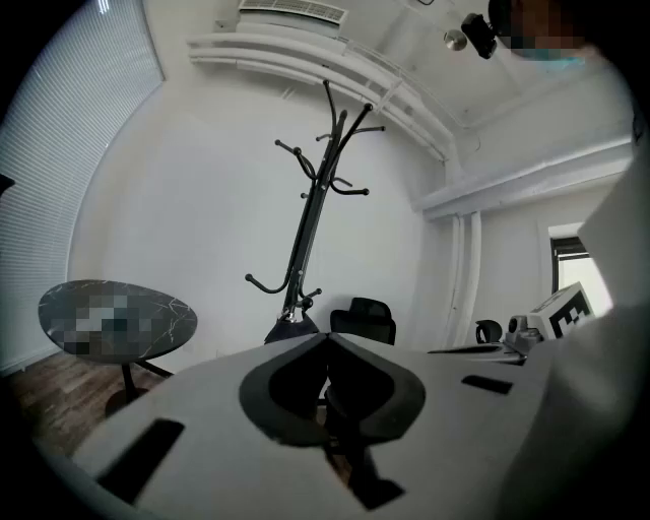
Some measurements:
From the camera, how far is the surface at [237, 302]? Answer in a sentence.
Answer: From the viewpoint of this photo, the surface at [237, 302] is 36 in away.
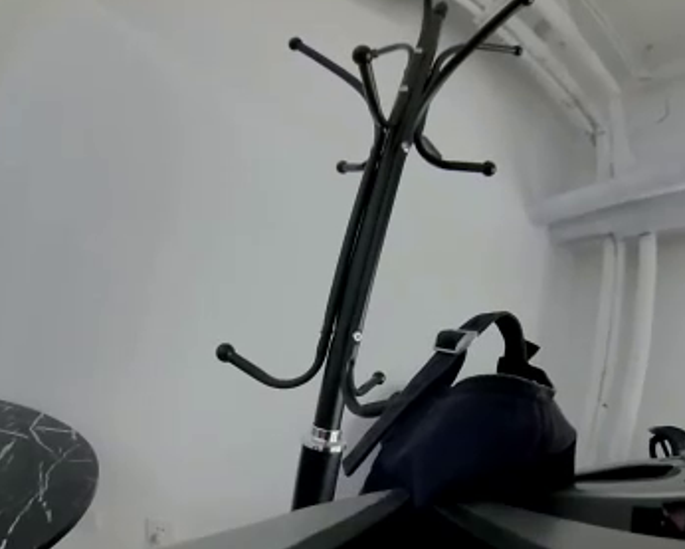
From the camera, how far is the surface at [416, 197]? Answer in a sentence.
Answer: From the viewpoint of this photo, the surface at [416, 197] is 47 in away.
